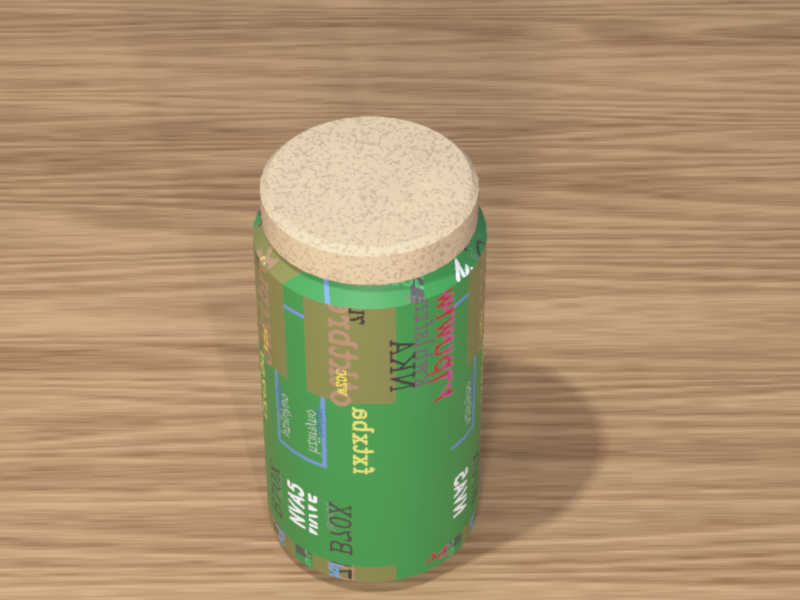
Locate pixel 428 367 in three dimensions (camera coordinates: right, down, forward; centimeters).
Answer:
(0.9, 2.1, 70.7)

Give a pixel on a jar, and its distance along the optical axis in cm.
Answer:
[371,346], 69.5 cm

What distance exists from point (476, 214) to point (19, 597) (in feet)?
0.68

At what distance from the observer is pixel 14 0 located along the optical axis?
3.361ft

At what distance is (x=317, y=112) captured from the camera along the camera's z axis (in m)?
0.96

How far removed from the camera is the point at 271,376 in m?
0.73

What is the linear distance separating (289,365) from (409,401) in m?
0.04

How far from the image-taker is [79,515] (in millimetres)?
796

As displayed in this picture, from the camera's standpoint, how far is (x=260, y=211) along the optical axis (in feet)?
2.35

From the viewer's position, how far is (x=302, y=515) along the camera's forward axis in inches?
29.77

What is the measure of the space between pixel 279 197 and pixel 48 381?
18.9cm

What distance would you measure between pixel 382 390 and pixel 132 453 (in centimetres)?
14.5

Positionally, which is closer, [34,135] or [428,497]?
[428,497]

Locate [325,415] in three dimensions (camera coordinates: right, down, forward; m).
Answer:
(-0.023, 0.036, 0.718)

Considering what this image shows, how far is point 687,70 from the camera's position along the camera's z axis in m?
0.99

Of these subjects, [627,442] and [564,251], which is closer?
[627,442]

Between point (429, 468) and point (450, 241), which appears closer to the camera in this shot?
point (450, 241)

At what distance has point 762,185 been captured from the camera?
0.93m
